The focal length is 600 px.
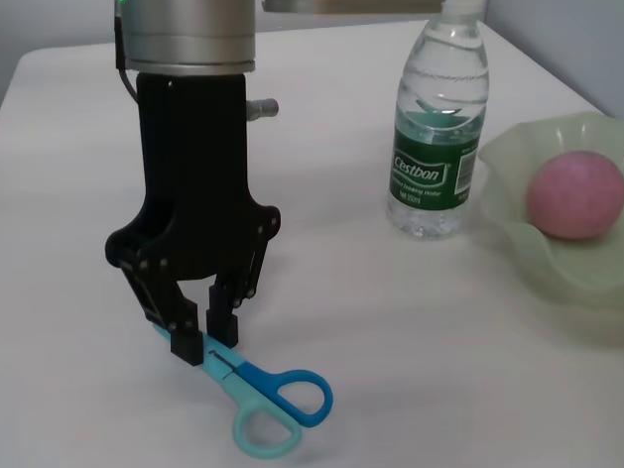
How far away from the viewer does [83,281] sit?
41.6 centimetres

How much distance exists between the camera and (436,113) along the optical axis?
1.281 feet

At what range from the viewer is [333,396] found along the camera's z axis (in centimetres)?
34.0

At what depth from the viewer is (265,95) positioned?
2.139 feet

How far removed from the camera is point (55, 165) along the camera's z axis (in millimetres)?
536

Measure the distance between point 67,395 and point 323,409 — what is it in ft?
0.473

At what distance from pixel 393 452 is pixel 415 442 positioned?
1.3 cm

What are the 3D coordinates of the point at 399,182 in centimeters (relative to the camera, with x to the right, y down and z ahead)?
(6.3, -3.7, 43.2)

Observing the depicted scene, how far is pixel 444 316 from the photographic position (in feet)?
1.276

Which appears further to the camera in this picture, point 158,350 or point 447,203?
point 447,203

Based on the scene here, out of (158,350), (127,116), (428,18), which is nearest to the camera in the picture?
(158,350)

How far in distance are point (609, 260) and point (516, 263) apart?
2.64 inches

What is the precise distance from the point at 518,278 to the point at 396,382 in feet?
0.430

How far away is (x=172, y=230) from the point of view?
0.270m

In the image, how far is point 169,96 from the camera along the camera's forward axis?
25.3cm

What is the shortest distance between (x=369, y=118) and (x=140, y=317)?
32.7 cm

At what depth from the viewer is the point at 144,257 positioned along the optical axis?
0.874 feet

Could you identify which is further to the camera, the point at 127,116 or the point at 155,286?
the point at 127,116

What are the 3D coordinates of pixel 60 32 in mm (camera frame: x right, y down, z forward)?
(-312, -251, 757)

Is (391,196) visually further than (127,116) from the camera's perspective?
No

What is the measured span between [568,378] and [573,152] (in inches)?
6.94

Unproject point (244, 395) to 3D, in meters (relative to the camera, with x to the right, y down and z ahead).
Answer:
(-0.034, 0.083, 0.309)

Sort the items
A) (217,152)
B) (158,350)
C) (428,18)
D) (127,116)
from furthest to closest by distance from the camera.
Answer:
1. (428,18)
2. (127,116)
3. (158,350)
4. (217,152)
